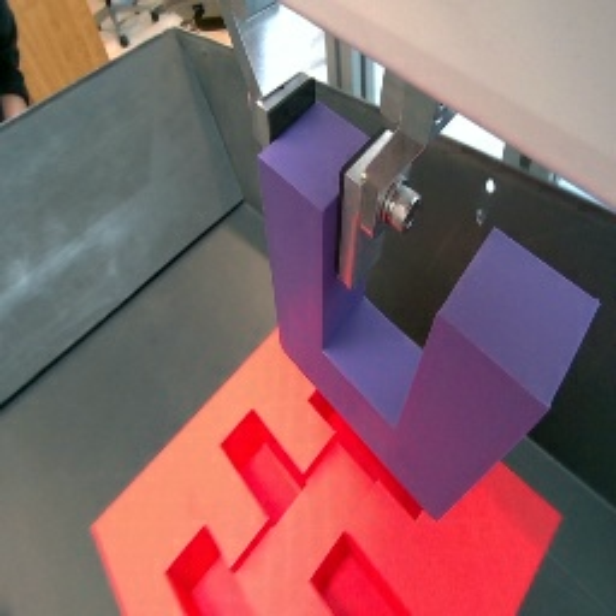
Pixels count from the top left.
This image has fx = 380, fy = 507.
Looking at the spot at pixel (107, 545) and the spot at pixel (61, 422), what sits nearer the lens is the spot at pixel (107, 545).
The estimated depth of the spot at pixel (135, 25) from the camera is 141 inches.
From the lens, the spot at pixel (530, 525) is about 9 inches away.
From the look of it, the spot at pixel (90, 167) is 19 inches from the camera.
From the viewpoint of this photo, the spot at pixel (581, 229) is 9 inches away.
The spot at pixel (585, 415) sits 11 inches from the camera.
